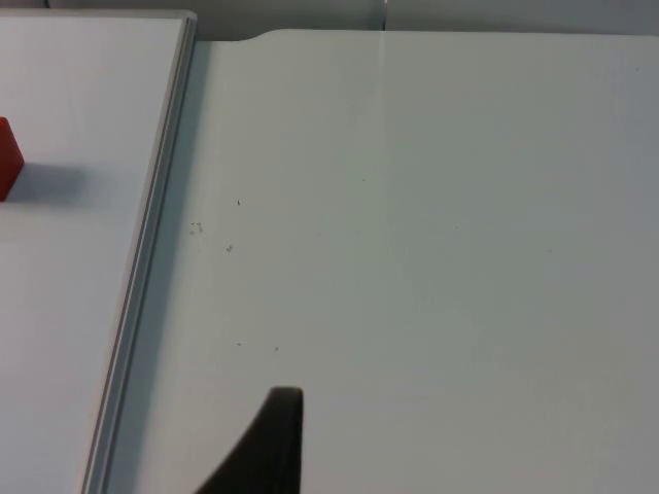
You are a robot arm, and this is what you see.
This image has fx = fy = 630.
Between the surface at [148, 413] and the surface at [81, 253], how far is it? A rough figure will do.
=> About 15 centimeters, straight-line.
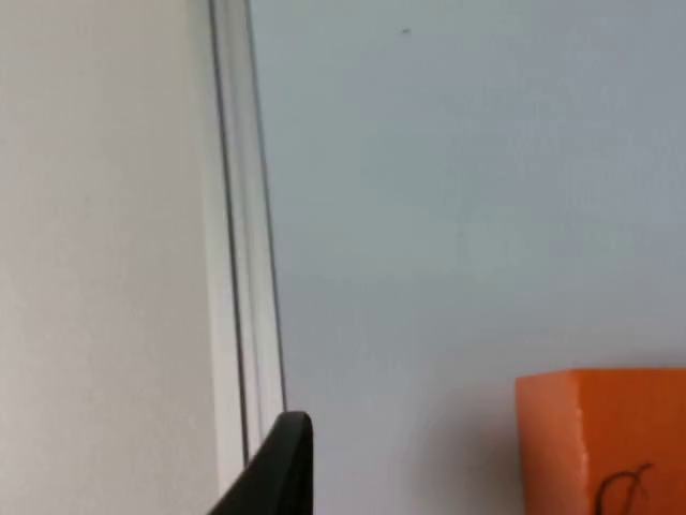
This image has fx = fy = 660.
Between the surface at [33, 278] and the surface at [252, 494], how far is it? A rough figure will do.
=> About 14 centimeters, straight-line.
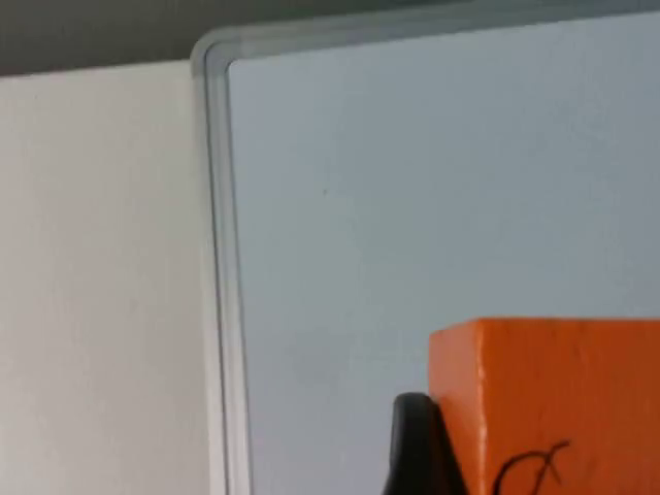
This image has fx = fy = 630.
Between the surface at [340, 44] and the surface at [402, 371], how far is it? A rough figure will do.
=> About 18 centimeters, straight-line.
